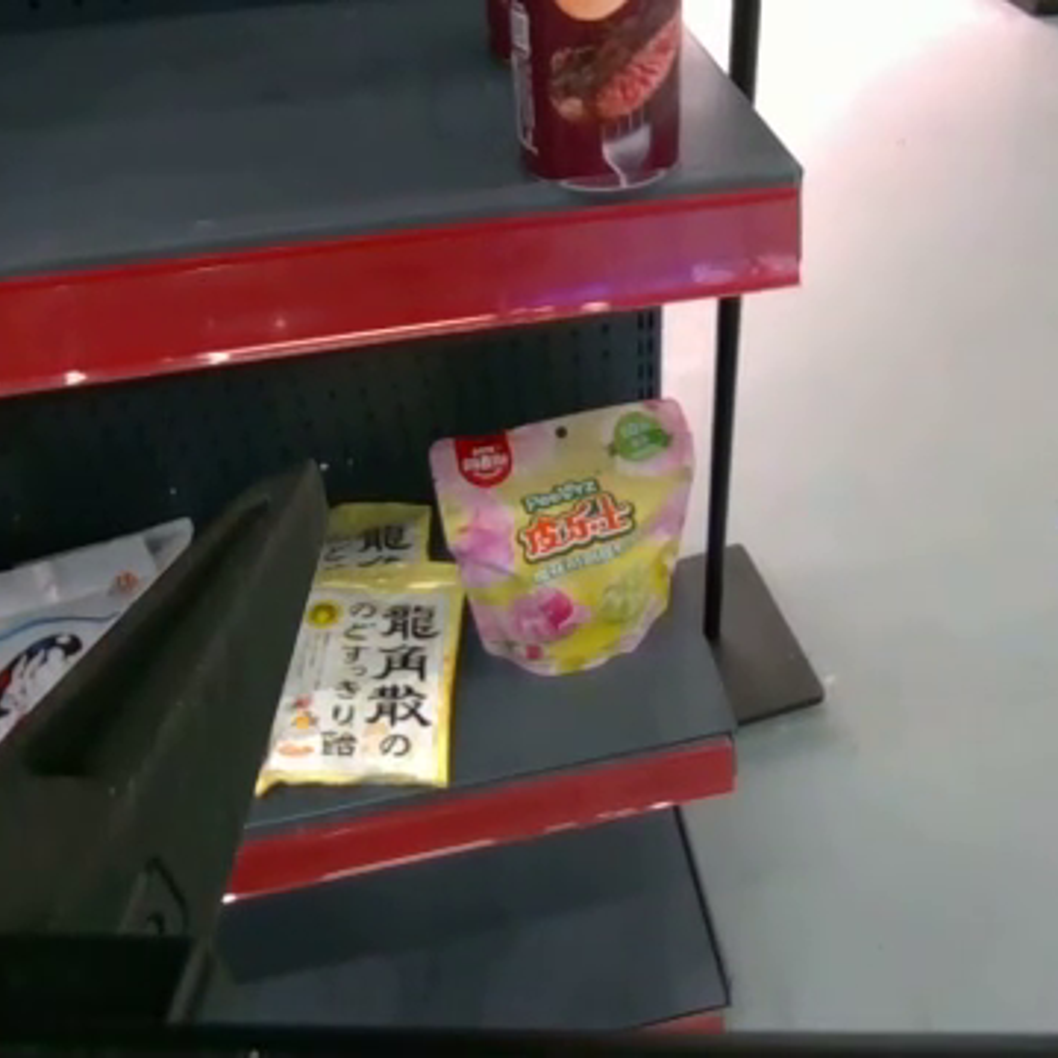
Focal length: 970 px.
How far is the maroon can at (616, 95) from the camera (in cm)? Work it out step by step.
Actual span ≈ 5.9 cm
Edge pixels: (518, 95), (677, 95)
Span in the image = 677 − 518 = 159 px
Distance = focal length × actual span ÷ span in the image = 970 × 5.9 ÷ 159 = 36.0 cm
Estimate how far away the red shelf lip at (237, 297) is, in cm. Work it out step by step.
Actual span ≈ 3.8 cm
Edge pixels: (232, 253), (245, 358)
Span in the image = √((245 − 232)² + (358 − 253)²) = 106 px
Distance = focal length × actual span ÷ span in the image = 970 × 3.8 ÷ 106 = 34.8 cm
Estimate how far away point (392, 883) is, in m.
1.031
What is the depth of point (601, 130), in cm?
35.7
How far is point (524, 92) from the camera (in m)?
0.360
